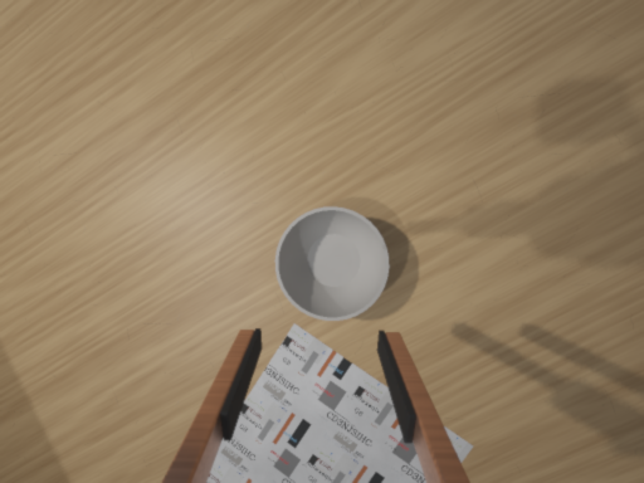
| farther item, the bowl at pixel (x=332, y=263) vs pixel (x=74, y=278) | pixel (x=74, y=278) |
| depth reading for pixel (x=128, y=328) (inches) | 12 |
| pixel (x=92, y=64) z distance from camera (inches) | 12 |
